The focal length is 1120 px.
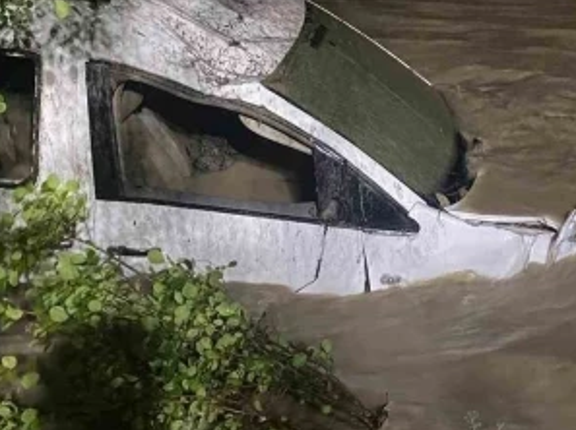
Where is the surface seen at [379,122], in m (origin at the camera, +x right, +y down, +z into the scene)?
(0.37, -0.38, 4.57)

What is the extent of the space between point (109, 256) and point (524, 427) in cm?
172

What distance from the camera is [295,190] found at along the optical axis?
491cm

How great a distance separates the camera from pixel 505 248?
14.7 ft

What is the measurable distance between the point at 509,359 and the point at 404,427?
633 millimetres

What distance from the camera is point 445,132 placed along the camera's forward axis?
5.05m

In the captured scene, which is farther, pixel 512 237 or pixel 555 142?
pixel 555 142

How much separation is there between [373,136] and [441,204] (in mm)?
379

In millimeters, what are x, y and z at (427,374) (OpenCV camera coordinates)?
(571, 647, 4645)

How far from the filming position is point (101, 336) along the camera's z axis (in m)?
4.12

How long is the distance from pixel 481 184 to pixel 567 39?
316 cm

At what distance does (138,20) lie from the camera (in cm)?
422

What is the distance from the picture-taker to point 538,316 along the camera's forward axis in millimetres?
4783

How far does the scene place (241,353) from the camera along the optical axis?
4.12 metres

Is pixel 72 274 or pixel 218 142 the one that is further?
pixel 218 142

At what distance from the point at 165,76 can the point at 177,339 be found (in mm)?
975

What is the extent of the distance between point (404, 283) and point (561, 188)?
1.57 metres

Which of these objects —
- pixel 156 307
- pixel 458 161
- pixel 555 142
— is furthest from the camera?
pixel 555 142

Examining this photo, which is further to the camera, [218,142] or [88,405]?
[218,142]

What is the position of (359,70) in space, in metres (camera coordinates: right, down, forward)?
(0.31, -0.62, 4.80)

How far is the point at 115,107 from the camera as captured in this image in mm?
4229

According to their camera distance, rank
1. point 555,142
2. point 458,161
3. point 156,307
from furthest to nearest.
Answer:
point 555,142 > point 458,161 > point 156,307

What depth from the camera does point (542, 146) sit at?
6218 mm
